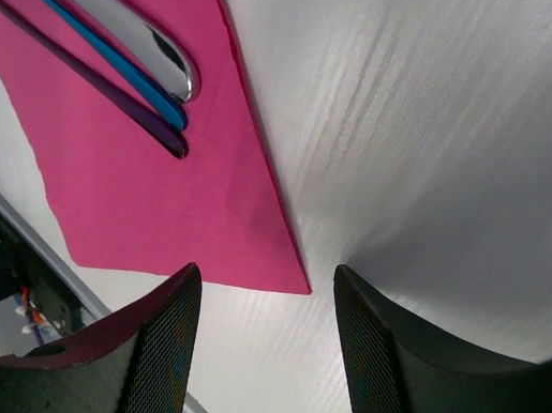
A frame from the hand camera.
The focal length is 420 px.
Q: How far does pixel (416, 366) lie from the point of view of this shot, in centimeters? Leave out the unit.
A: 6.8
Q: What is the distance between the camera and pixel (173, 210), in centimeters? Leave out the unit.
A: 20.1
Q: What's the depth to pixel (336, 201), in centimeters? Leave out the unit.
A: 14.0
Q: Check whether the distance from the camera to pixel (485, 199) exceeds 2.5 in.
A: Yes.
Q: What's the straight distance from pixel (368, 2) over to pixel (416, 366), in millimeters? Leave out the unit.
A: 89
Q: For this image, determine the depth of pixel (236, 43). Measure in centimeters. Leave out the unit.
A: 14.0
